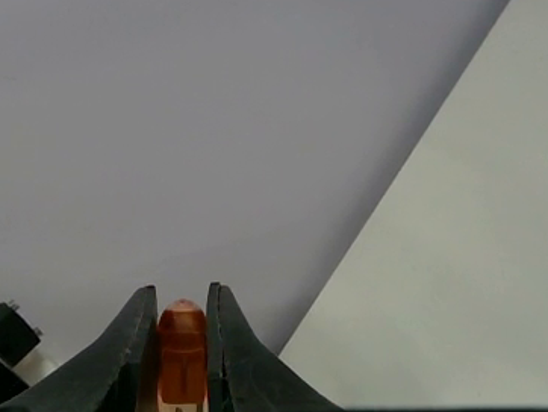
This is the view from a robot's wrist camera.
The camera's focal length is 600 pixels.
[request] Please compare pixel (180, 323) and pixel (320, 191) and say which is nearer to the camera.
[reply] Pixel (180, 323), by the look of it.
[request] Please compute the straight-line distance between pixel (62, 309) and pixel (140, 247). (in cm)
[reply] Straight line: 11.4cm.
[request] So is pixel (426, 84) further from the camera than 40cm, would you say? Write 1 for yes and 0 for no.
[reply] 1
[request] At what distance from the camera does pixel (62, 309) appear (cm)?
[reply] It's about 65.8cm away.
[request] Distance, pixel (426, 84) to pixel (180, 323) (cm)?
[reply] Somewhere around 61.4cm.
[request] Depth estimate for pixel (53, 191), please. (in cm)
[reply] The camera is 60.7cm from pixel (53, 191).
[request] Give me the range from the camera to pixel (140, 247). (in cm)
[reply] Approximately 66.3cm.
